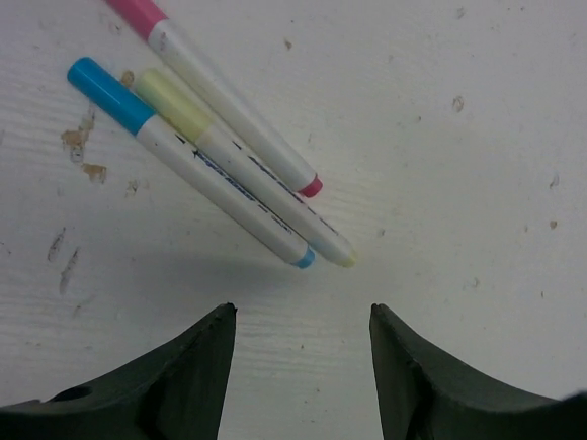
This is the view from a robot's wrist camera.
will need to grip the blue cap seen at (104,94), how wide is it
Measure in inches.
roughly 0.5 inches
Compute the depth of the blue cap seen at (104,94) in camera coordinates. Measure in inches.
roughly 5.8 inches
